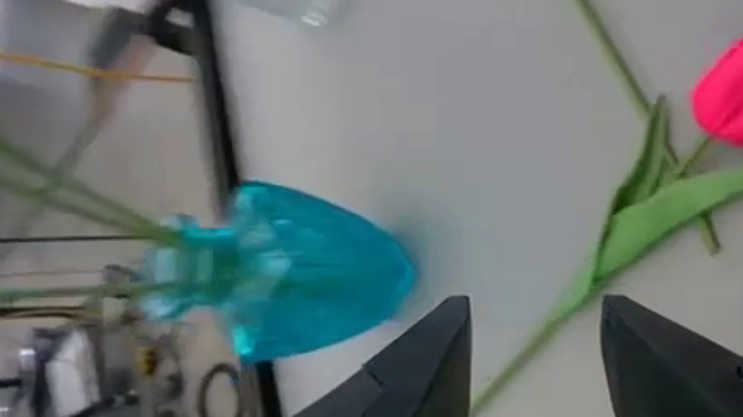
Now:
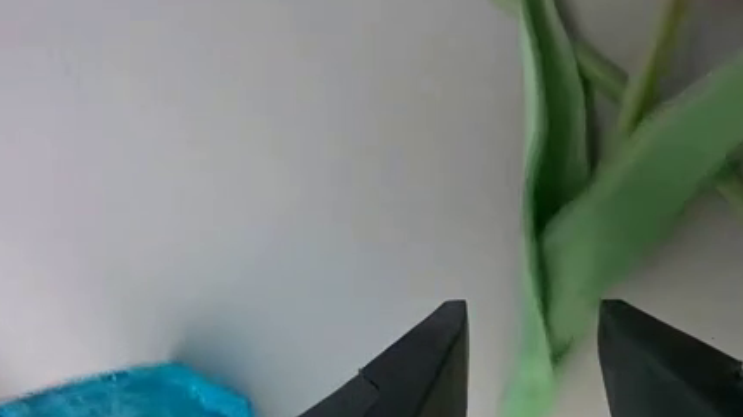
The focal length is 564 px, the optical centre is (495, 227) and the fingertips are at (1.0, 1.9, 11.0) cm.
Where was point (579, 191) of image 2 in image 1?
[640, 201]
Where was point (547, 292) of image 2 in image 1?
[604, 242]
